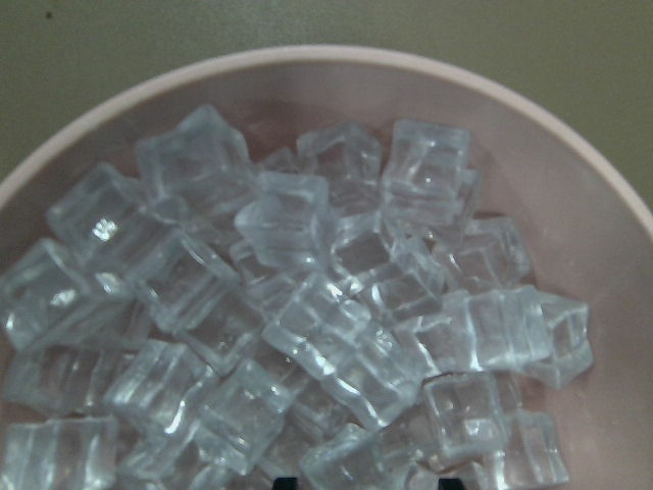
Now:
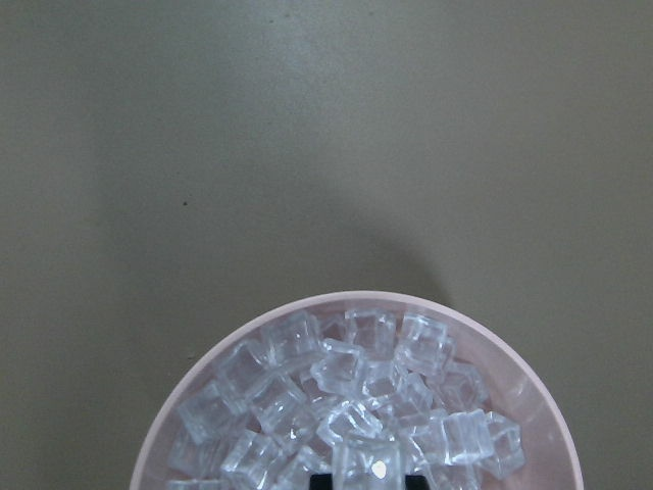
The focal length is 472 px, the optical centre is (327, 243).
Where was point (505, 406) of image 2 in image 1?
[561, 277]
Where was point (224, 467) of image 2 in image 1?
[112, 397]
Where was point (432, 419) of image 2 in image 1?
[448, 303]
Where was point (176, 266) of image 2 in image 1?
[45, 115]
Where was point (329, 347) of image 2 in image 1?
[266, 186]
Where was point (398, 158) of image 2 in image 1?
out of view
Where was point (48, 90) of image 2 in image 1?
out of view
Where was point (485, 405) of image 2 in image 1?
[527, 281]
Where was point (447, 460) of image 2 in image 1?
[474, 365]
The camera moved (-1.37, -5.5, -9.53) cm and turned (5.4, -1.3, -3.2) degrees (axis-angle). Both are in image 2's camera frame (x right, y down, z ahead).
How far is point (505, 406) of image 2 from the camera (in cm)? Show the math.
Match in image 1: (561, 277)
Lens distortion: small
Without the rotation = (561, 277) rotated by (-5.4, 1.3, 3.2) degrees = (574, 337)
Parallax in x = 574 - 505 = 69 px
Pixels from centre = 574 - 327 = 247 px
Depth = (focal length · move right - pixels from centre · move ahead) / parallax = (472 · (-1.37) - 247 · (-9.53)) / 69 = (-646.64 - (-2353.91)) / 69 = 1707.27 / 69 = 24.7 cm
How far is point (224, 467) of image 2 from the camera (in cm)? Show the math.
Match in image 1: (112, 397)
Lens distortion: small
Without the rotation = (112, 397) rotated by (-5.4, 1.3, 3.2) degrees = (108, 434)
Parallax in x = 108 - 224 = -116 px
Pixels from centre = 108 - 327 = -219 px
Depth = (focal length · move right - pixels from centre · move ahead) / parallax = (472 · (-1.37) - (-219) · (-9.53)) / (-116) = (-646.64 - 2087.07) / (-116) = -2733.71 / (-116) = 23.6 cm
